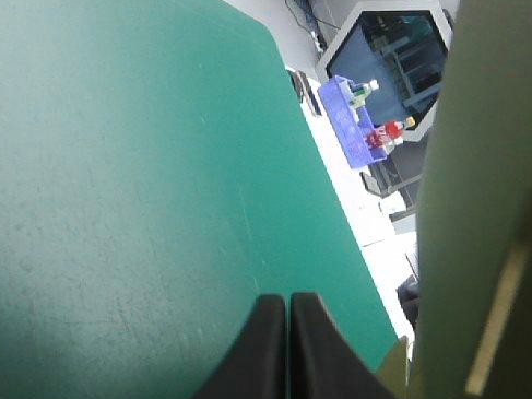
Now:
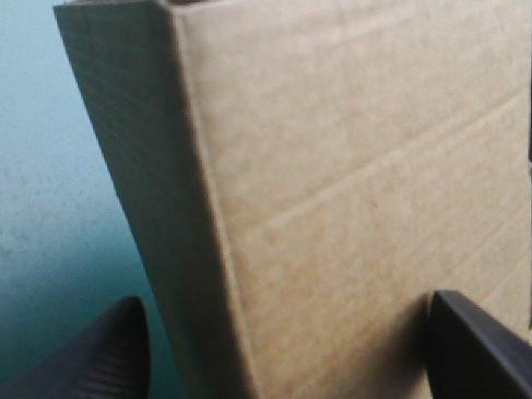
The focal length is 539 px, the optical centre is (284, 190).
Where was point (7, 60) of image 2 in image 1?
out of view
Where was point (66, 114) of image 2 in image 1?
out of view
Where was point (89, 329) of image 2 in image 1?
on the gripper
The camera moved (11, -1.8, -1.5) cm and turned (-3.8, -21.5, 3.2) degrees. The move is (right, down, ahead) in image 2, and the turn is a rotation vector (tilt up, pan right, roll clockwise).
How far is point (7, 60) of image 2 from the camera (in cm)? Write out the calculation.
In image 1: out of view, so can't triangulate
Depth by eye ≈ 40.0 cm
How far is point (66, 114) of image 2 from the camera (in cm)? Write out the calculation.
In image 1: out of view, so can't triangulate
Depth by eye ≈ 41.0 cm
